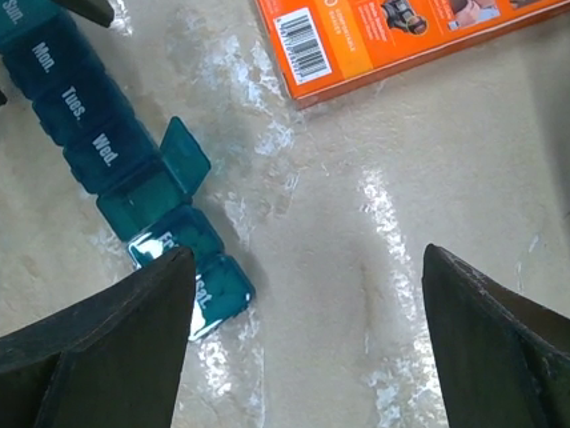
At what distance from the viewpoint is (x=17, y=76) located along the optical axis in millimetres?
263

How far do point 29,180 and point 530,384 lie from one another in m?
0.275

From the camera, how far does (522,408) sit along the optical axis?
7.9 cm

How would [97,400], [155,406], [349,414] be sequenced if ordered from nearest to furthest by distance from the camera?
1. [97,400]
2. [155,406]
3. [349,414]

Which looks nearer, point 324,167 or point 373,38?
point 373,38

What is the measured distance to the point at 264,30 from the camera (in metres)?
0.277

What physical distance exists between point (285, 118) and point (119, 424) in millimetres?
203

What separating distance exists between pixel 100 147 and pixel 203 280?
82mm

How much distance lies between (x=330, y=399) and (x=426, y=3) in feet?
0.664

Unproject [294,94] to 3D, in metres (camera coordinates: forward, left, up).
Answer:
(0.251, -0.005, 0.058)

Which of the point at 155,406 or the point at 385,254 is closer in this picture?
the point at 155,406

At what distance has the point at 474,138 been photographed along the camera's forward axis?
0.875ft

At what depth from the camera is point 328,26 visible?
0.250 meters

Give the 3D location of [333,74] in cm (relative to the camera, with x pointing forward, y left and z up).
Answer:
(24.9, -2.3, 6.7)

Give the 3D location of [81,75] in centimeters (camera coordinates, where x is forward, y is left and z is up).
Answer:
(26.1, 10.0, 6.9)

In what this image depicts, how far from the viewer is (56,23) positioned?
0.263m

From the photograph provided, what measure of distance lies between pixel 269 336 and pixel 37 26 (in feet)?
0.637

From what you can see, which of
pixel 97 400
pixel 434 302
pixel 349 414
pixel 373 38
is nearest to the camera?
pixel 97 400

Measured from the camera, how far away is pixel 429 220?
0.878 feet

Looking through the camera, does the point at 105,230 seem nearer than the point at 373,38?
No

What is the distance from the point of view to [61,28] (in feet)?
0.863

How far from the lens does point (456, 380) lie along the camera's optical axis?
11.5 centimetres

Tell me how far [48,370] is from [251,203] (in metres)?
0.207
